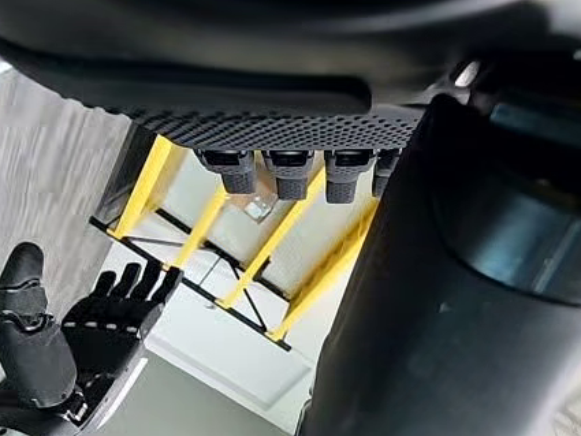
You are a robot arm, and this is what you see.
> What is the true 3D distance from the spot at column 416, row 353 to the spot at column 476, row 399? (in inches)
0.5 inches
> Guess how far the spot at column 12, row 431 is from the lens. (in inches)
13.5 inches
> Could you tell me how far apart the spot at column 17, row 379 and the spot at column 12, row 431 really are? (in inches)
2.3 inches
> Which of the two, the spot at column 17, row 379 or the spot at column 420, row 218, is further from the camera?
The spot at column 17, row 379
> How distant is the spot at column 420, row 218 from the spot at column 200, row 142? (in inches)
2.3 inches
